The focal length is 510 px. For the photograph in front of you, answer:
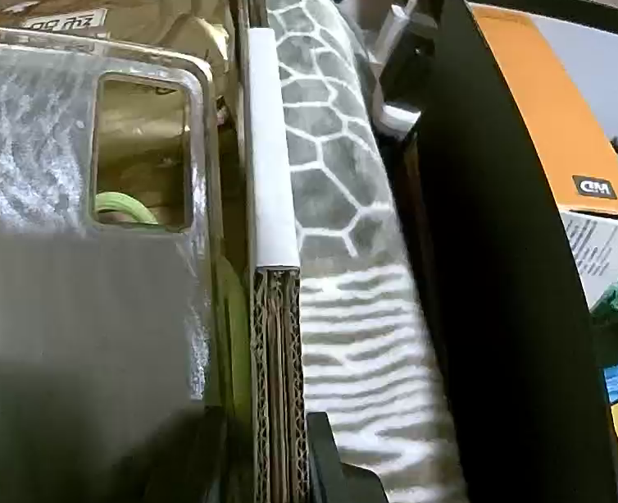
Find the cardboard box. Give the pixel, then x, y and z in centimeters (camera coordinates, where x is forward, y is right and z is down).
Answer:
(277, 322), at (10.0, -0.6, 1.4)

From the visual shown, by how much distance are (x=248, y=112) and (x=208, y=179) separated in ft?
0.07

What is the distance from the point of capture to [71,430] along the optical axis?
0.10 meters

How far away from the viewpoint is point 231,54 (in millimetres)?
161

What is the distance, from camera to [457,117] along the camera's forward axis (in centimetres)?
21.2

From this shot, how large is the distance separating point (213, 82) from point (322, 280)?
75 mm

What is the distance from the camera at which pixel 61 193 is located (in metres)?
0.12

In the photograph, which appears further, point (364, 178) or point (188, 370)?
point (364, 178)

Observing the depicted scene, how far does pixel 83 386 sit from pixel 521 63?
0.630 ft

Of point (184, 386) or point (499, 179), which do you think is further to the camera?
point (499, 179)

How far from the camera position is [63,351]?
0.339 feet

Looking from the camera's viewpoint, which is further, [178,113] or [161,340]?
[178,113]

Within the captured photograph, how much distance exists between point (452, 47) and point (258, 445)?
197 millimetres

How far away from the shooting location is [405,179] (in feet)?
1.02

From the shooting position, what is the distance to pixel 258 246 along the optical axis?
4.15 inches

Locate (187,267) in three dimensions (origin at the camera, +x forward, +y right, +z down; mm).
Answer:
(125, -31, 4)

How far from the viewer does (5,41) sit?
114mm

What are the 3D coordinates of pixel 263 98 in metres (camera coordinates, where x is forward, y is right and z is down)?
(0.132, -0.012, -0.041)
